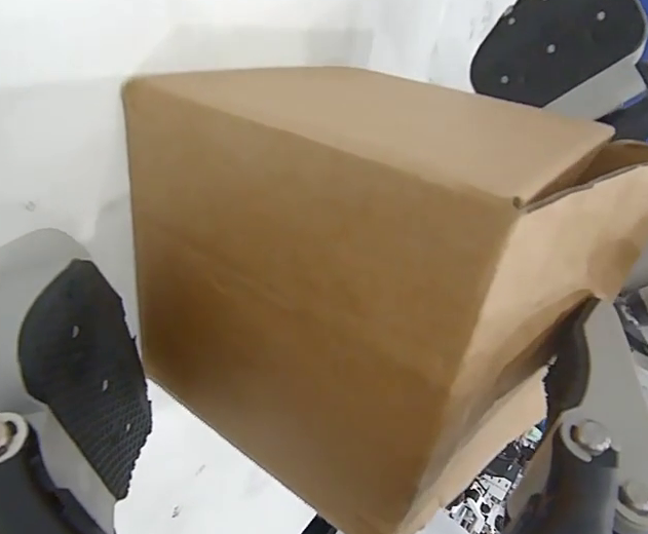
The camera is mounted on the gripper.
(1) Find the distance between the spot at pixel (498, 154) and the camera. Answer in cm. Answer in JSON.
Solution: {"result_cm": 8.4}
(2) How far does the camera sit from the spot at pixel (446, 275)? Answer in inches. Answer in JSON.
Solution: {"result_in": 2.9}
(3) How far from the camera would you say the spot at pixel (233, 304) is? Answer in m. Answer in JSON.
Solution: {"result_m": 0.100}
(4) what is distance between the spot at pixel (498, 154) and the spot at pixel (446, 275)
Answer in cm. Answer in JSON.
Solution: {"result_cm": 2.6}
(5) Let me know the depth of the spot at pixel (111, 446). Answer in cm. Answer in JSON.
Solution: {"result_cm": 10.0}
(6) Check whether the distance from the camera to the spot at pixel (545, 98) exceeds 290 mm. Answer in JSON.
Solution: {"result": false}
